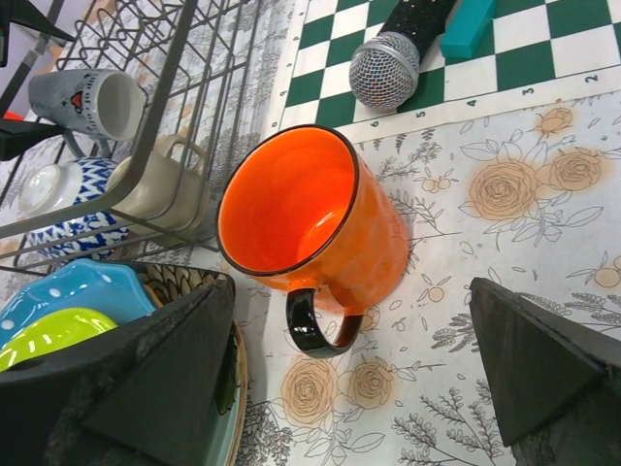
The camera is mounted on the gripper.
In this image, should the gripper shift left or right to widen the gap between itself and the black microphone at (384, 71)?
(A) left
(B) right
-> (A) left
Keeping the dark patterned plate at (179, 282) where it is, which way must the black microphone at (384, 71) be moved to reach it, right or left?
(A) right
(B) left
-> (B) left
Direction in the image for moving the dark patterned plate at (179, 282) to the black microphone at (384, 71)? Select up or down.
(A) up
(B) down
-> (A) up
